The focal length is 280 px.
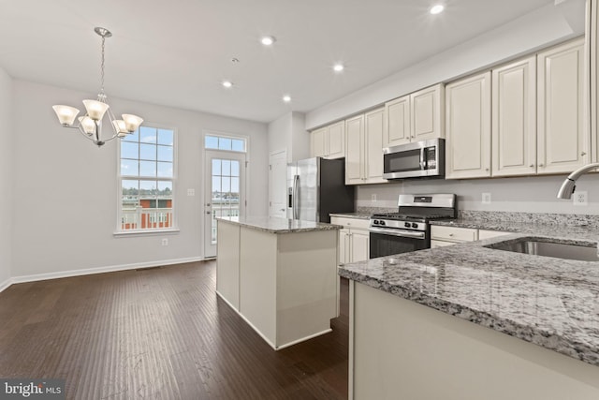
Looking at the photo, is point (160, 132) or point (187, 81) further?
point (160, 132)

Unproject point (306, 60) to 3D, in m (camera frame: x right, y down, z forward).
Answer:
(0.08, -1.59, 3.16)

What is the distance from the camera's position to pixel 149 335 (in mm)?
2260

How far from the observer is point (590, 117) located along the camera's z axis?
1331 millimetres

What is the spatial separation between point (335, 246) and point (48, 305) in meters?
3.05

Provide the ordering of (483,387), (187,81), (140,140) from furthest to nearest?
(140,140)
(187,81)
(483,387)

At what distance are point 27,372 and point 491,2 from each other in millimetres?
4238

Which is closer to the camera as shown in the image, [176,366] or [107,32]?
[176,366]

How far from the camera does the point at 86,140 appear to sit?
410 cm

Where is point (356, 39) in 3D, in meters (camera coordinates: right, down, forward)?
(0.56, -1.59, 2.74)

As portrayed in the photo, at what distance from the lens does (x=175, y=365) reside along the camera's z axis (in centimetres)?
187

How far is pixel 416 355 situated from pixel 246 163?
522 cm

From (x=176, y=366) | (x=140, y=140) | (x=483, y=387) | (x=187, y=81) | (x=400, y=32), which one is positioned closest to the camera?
(x=483, y=387)

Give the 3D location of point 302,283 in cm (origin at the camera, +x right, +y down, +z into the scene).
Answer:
(3, 66, 219)

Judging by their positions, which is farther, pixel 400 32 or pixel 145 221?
pixel 145 221

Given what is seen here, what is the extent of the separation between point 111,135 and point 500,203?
5.26 metres

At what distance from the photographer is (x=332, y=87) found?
154 inches

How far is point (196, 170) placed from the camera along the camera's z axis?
499cm

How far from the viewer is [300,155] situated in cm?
505

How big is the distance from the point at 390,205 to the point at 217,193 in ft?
10.4

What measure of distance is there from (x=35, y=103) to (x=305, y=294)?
4.49 metres

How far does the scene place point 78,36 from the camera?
106 inches

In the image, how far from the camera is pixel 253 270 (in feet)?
7.86
